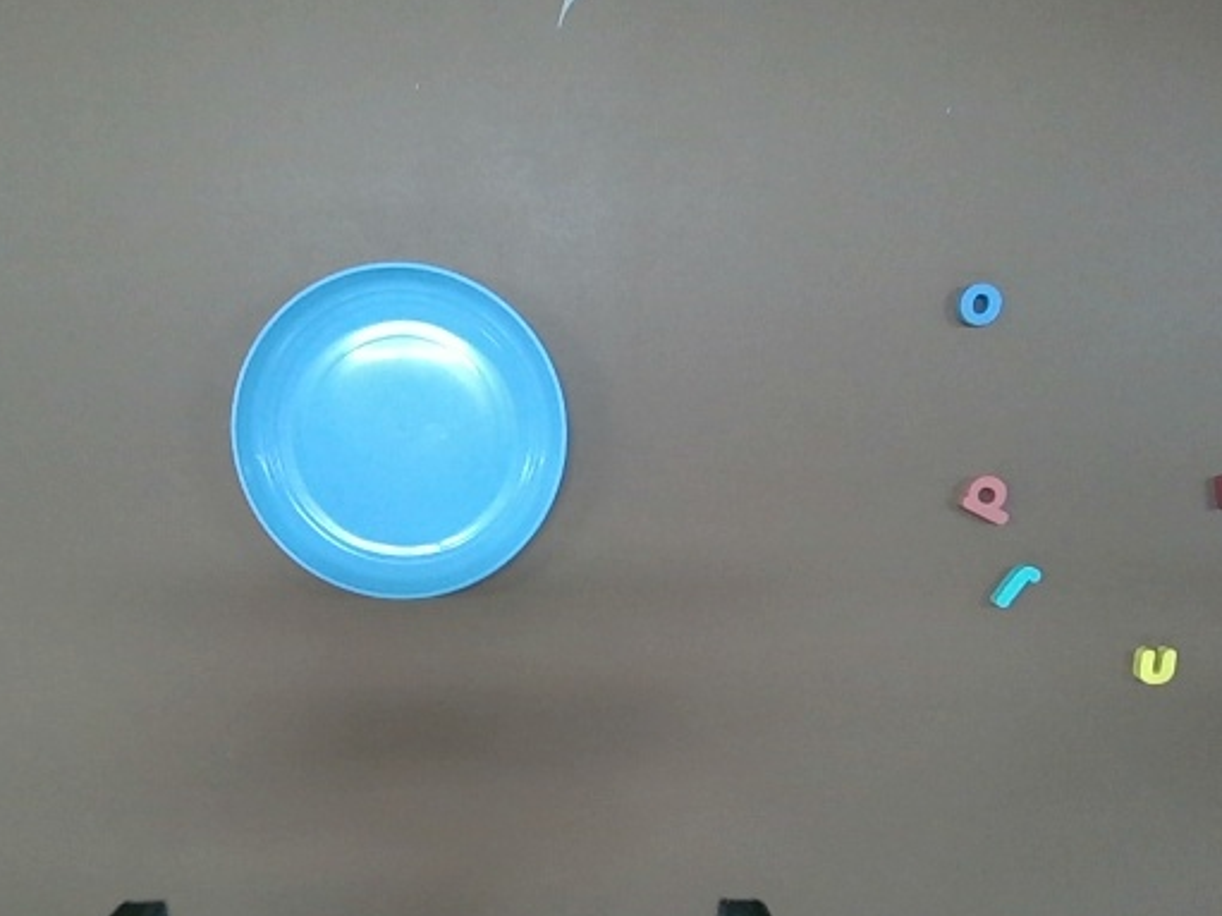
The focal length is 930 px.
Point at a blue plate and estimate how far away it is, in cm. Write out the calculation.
Position in the image: (398, 410)
Opposite edges: (233, 430), (565, 430)
Size in the image = 565 - 233 = 332 px
Actual size ≈ 19.5 cm
Distance = focal length * actual size / size in the image = 930 * 19.5 / 332 = 54.6 cm
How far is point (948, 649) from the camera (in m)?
0.606
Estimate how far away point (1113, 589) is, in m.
0.600
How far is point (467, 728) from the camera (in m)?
0.608
